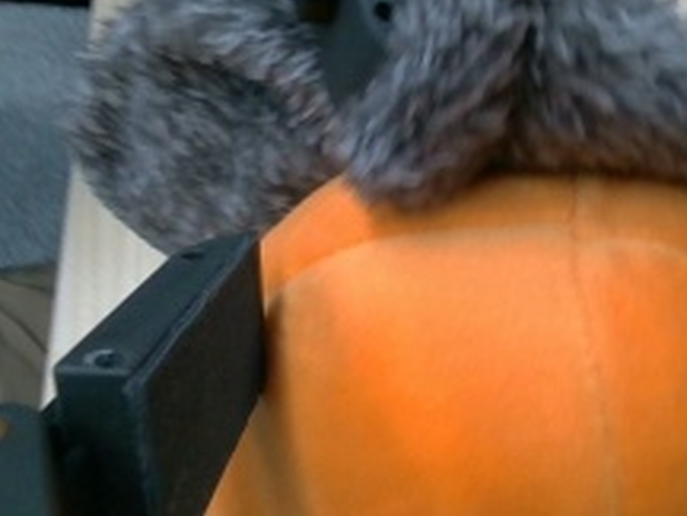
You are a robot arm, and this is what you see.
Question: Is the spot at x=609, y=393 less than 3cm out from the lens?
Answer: no

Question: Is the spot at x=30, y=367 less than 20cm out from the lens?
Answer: no

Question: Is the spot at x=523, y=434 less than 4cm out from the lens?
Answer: no

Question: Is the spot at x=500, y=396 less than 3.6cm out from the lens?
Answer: no

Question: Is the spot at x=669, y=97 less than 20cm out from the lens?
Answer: yes

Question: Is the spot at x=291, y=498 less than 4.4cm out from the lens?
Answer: no

